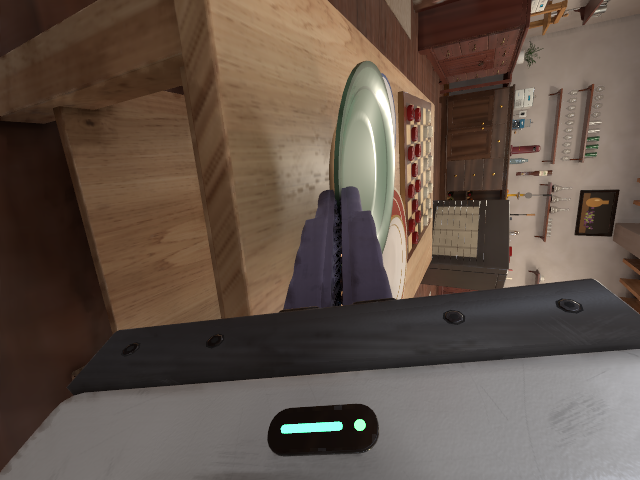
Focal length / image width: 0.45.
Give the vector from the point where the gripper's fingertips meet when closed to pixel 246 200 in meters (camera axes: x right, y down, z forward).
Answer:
(-0.068, -0.005, 0.016)

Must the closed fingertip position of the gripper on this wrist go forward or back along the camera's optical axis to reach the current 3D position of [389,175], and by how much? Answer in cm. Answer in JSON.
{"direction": "forward", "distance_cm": 11.7}

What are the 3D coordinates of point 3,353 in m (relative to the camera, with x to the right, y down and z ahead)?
(-0.445, 0.160, 0.425)

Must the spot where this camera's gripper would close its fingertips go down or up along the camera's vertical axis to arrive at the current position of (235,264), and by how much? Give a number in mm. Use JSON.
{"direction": "down", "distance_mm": 42}

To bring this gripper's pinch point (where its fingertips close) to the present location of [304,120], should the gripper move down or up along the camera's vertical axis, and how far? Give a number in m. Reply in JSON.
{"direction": "up", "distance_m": 0.090}

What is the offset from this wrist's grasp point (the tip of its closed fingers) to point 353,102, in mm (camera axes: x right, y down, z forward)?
(10, -75, 10)

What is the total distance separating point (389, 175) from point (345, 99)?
0.497 feet

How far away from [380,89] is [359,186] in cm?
8.7

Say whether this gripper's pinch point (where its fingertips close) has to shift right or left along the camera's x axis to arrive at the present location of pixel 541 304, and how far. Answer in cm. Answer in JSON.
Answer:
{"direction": "right", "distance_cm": 3.5}

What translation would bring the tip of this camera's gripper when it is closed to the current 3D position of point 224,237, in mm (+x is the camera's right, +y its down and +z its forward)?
(-86, 22, 19)

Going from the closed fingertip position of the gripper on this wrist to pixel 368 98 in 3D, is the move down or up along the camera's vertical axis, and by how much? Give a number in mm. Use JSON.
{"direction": "up", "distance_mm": 93}

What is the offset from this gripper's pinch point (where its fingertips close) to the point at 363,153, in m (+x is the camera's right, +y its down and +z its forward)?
(0.024, -0.052, 0.058)

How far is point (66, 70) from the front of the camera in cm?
29.8

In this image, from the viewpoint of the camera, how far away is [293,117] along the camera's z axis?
272 millimetres

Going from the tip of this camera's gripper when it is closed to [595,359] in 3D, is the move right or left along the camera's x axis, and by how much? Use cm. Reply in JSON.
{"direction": "right", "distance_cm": 3.5}

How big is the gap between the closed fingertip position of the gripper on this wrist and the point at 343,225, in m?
0.060

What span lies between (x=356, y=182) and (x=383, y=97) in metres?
0.088

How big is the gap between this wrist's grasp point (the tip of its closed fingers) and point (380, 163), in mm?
125

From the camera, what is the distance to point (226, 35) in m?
0.198

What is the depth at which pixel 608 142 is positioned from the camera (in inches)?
155.27
